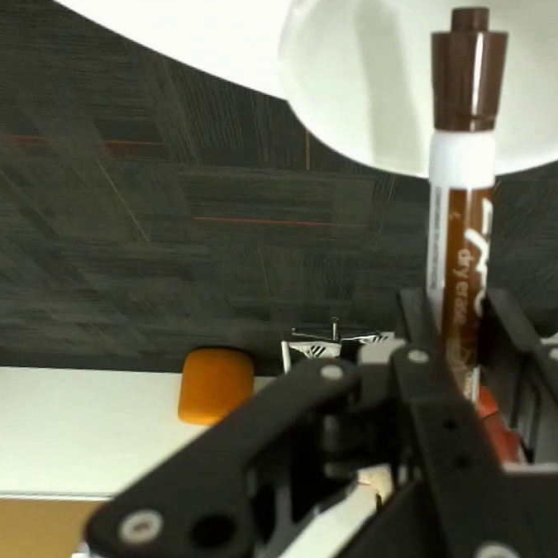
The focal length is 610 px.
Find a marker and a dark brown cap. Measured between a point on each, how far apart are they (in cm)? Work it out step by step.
Marker: at (466, 46), depth: about 14.8 cm
Dark brown cap: at (466, 79), depth: about 15.2 cm
Gap across the image: about 0.7 cm
Depth gap = 15.2 - 14.8 = 0.4 cm
Total distance = sqrt(gap across the image^2 + depth gap^2) = sqrt(0.7^2 + 0.4^2) = 0.8 cm
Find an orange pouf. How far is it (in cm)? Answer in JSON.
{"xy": [217, 370], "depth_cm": 418.7}
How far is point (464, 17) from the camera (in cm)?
14.9
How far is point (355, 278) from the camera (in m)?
2.94
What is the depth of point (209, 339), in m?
3.99
